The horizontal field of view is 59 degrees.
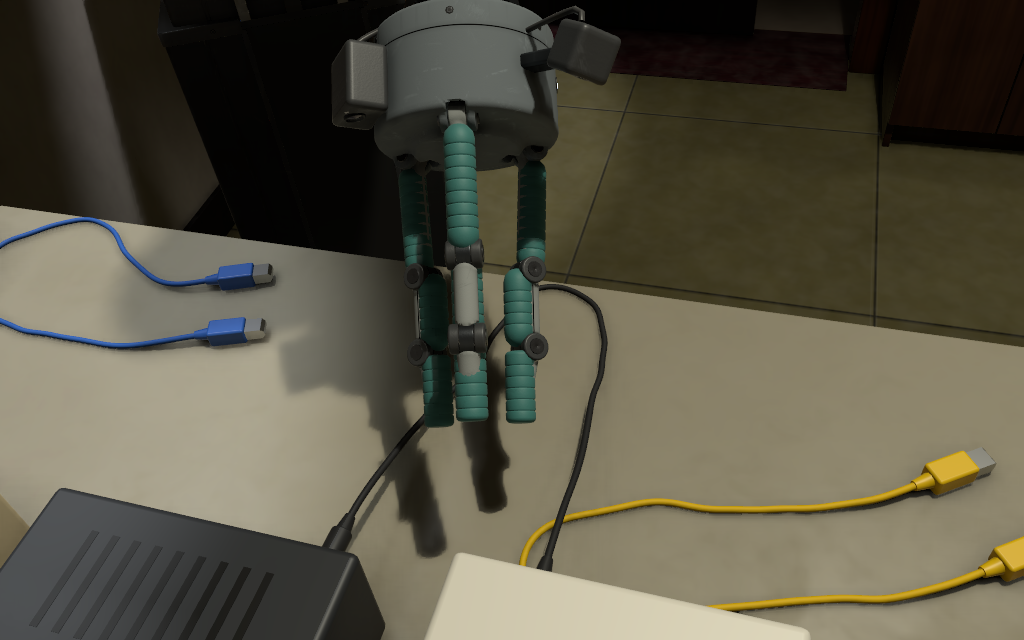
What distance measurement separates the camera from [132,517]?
0.447m

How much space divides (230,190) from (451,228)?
671 mm

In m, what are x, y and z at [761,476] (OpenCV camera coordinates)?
(0.144, 0.090, 0.520)

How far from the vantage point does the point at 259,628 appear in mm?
401

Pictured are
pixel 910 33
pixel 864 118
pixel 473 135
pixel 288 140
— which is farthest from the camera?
pixel 864 118

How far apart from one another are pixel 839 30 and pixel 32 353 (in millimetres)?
2306

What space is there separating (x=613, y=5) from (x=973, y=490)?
2192 mm

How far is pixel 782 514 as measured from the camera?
1.647 feet

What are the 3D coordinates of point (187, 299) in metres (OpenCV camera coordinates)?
(-0.239, -0.015, 0.665)

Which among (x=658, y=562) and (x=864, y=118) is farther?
(x=864, y=118)

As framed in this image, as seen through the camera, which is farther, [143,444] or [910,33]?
[910,33]

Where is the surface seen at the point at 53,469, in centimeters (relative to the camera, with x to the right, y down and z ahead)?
(-28.7, 9.4, 56.6)

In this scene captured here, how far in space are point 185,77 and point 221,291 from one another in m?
0.369

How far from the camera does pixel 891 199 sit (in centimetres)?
194.3

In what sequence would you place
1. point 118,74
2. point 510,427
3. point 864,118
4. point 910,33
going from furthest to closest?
1. point 864,118
2. point 910,33
3. point 118,74
4. point 510,427

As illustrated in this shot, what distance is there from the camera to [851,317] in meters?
1.719

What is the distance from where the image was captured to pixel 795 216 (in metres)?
1.931

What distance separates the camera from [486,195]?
206.8 centimetres

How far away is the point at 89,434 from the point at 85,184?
1186 mm

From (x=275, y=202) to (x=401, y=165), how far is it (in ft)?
1.968

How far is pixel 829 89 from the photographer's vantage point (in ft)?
7.355

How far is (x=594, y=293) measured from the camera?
63.4 centimetres

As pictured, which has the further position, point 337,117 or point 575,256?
point 575,256
